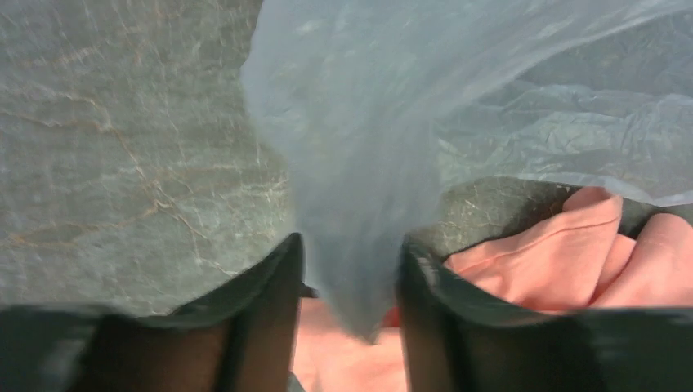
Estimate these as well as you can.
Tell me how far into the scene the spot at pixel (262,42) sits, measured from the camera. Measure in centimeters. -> 23.9
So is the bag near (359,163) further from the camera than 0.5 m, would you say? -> no
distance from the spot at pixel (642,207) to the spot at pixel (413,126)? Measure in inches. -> 6.7
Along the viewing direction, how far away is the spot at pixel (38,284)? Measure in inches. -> 11.2
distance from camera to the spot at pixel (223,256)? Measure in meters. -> 0.268
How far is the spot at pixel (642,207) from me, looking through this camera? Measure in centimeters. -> 24.1
